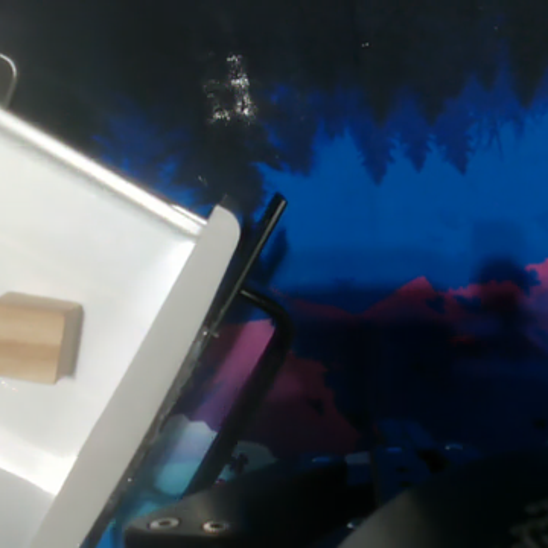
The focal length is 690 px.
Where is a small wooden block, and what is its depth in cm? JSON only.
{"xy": [29, 338], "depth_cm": 27.2}
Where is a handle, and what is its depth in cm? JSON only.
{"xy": [261, 329], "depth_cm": 40.7}
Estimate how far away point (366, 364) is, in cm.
41.2
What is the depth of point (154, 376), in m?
0.22
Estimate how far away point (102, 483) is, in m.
0.22
